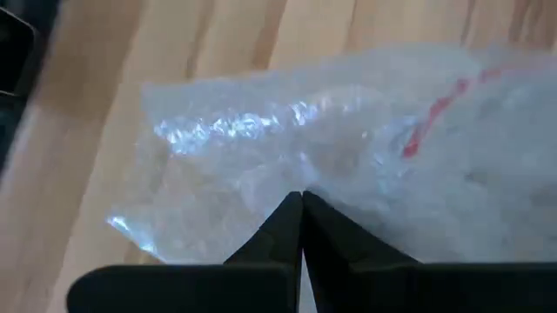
What's the z-distance of the spot at (488,185) from the camera?
(a) 0.072 m
(b) 0.156 m
Answer: (b)
How far do you reckon the spot at (485,159) is from the spot at (123,55)?
(a) 0.229 m
(b) 0.350 m
Answer: (a)
Any idea how far the spot at (464,163) is from the spot at (469,203)?
Answer: 0.022 m
What is the depth value of the spot at (469,203)?
(a) 0.346 m
(b) 0.232 m
(c) 0.105 m
(d) 0.156 m
Answer: (d)
